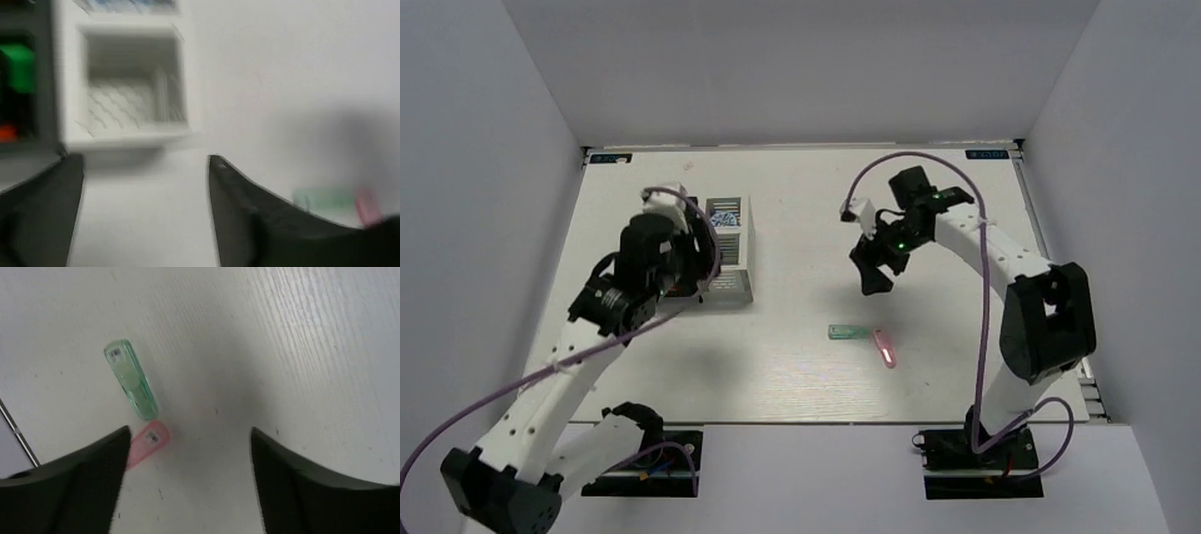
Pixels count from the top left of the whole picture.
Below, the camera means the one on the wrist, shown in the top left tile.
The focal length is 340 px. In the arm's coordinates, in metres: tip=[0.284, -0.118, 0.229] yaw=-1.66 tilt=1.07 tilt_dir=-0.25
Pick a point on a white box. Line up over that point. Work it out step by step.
White box: pixel (125, 44)
Where the gripper would land: (96, 171)
Offset right in the picture: about 0.012 m
Offset up in the picture: about 0.104 m
Picture right, in the arm's axes = (cos(yaw), sin(yaw)) = (cos(-1.66), sin(-1.66)) = (-0.089, -0.996)
Picture up, in the arm's axes = (-sin(yaw), cos(yaw)) = (0.996, -0.089)
Move = offset right * picture right + offset up * picture up = 0.012 * (-0.089, -0.996) + 0.104 * (0.996, -0.089) = (0.103, -0.021) m
New position = tip + move = (0.284, -0.118) + (0.103, -0.021) = (0.387, -0.139) m
Distance to move = sqrt(0.103^2 + (-0.021)^2) = 0.105 m
Lined up before the move (within 0.02 m)? 0.105 >= 0.02, so no
